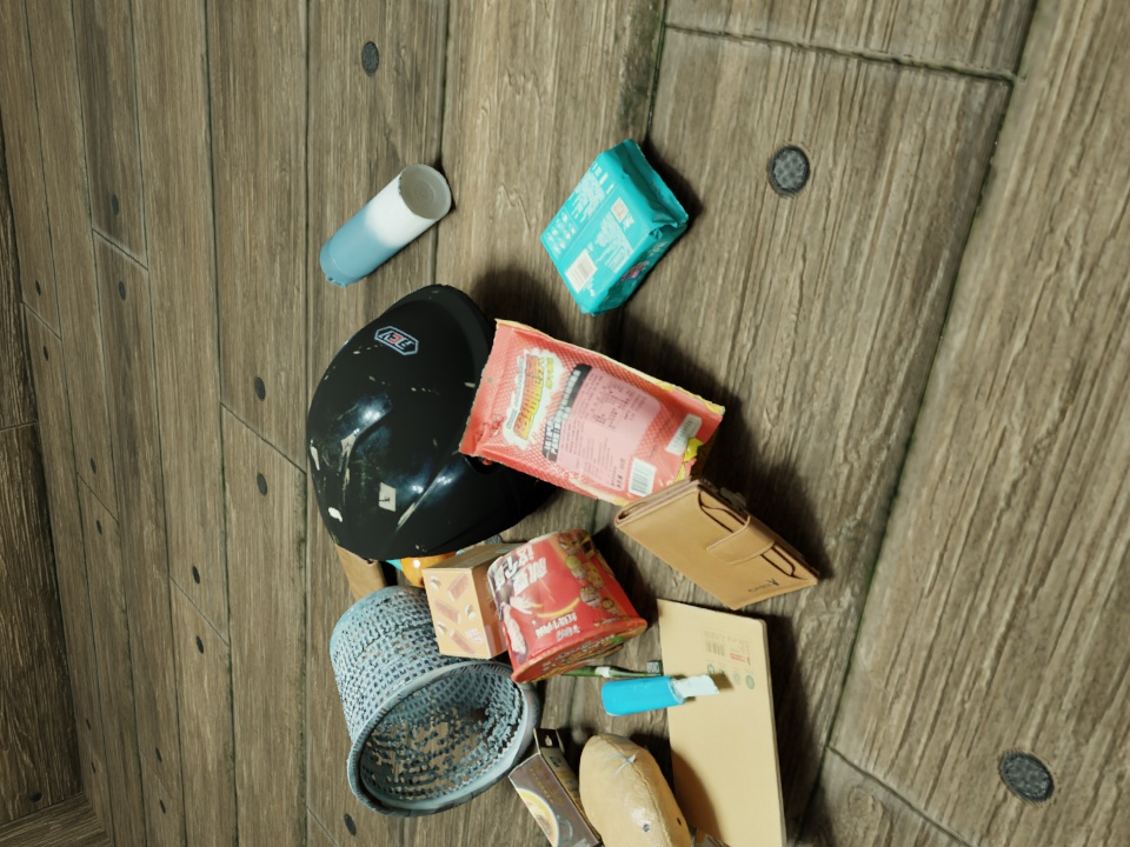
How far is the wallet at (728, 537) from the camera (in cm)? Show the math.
Edges: (614, 519), (818, 581)
Real size across the line of sight ≈ 17.0 cm
Size in pixels = √((818 - 614)² + (581 - 519)²) = 213 px
Focal length ≈ 1080 px
Distance from the camera = focal length × real size / size in pixels = 1080 × 17.0 / 213 = 86.2 cm
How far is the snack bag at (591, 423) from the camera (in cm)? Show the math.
Edges: (477, 387), (696, 462)
Real size across the line of sight ≈ 19.6 cm
Size in pixels = √((696 - 477)² + (462 - 387)²) = 231 px
Distance from the camera = focal length × real size / size in pixels = 1080 × 19.6 / 231 = 91.6 cm
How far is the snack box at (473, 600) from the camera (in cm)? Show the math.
Edges: (479, 543), (479, 659)
Real size across the line of sight ≈ 12.1 cm
Size in pixels = 659 - 543 = 116 px
Distance from the camera = focal length × real size / size in pixels = 1080 × 12.1 / 116 = 112.7 cm
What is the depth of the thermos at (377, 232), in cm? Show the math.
Edges: (324, 276), (444, 177)
Real size across the line of sight ≈ 17.4 cm
Size in pixels = √((444 - 324)² + (276 - 177)²) = 156 px
Distance from the camera = focal length × real size / size in pixels = 1080 × 17.4 / 156 = 120.5 cm
